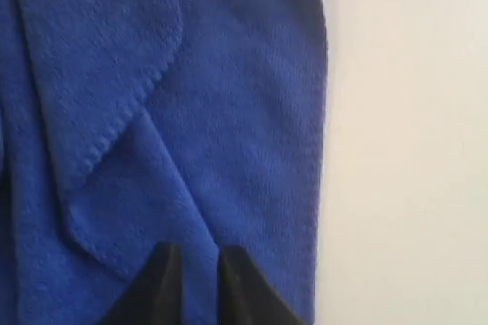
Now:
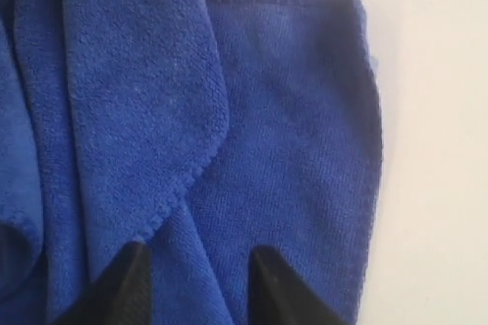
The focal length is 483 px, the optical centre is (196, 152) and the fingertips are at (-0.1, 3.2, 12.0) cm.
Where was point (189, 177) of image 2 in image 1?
[149, 81]
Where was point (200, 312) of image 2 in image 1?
[170, 210]
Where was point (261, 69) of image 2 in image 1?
out of view
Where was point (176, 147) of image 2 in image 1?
[133, 53]
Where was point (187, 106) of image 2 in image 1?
[140, 13]
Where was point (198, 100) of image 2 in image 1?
[151, 4]
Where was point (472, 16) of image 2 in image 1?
out of view
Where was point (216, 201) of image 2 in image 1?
[177, 108]
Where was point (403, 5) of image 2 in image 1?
out of view
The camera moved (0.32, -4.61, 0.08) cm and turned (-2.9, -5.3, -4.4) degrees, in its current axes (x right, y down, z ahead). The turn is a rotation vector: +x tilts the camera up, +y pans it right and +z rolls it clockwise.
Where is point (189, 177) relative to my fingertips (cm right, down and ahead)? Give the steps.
In image 1: (149, 81)
Lens distortion: small
With the camera's turn undone = (149, 81) rotated by (2.9, 5.3, 4.4) degrees = (200, 54)
Parallax in y = 54 - 177 = -123 px
Pixels from centre = 54 - 152 = -98 px
Depth = (focal length × move down - pixels from centre × move ahead) / parallax = (483 × (-4.61) - (-98) × 0.08) / (-123) = (-2226.63 - (-7.84)) / (-123) = -2218.79 / (-123) = 18.0 cm
Right of the camera = (x - centre x) × depth / focal length = (189 - 196) × 18.0 / 483 = -0.3 cm
Down from the camera = (y - centre y) × depth / focal length = (177 - 152) × 18.0 / 483 = 0.9 cm
From the fingertips = (right, down, depth) - fingertips = (-0.3, 0.9, 18.0) - (-0.1, 3.2, 12.0) = (-0.2, -2.3, 6.0) cm
Would closing now pinch that exact spot? no
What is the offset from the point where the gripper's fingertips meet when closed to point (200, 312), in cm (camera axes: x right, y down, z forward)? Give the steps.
In image 1: (170, 210)
Lens distortion: small
With the camera's turn undone = (170, 210) rotated by (2.9, 5.3, 4.4) degrees = (211, 185)
Parallax in y = 185 - 312 = -127 px
Pixels from centre = 185 - 152 = 33 px
Depth = (focal length × move down - pixels from centre × move ahead) / parallax = (483 × (-4.61) - 33 × 0.08) / (-127) = (-2226.63 - 2.64) / (-127) = -2229.27 / (-127) = 17.6 cm
Right of the camera = (x - centre x) × depth / focal length = (200 - 196) × 17.6 / 483 = 0.1 cm
Down from the camera = (y - centre y) × depth / focal length = (312 - 152) × 17.6 / 483 = 5.8 cm
From the fingertips = (right, down, depth) - fingertips = (0.1, 5.8, 17.6) - (-0.1, 3.2, 12.0) = (0.2, 2.6, 5.6) cm
Would closing now pinch that exact spot? no
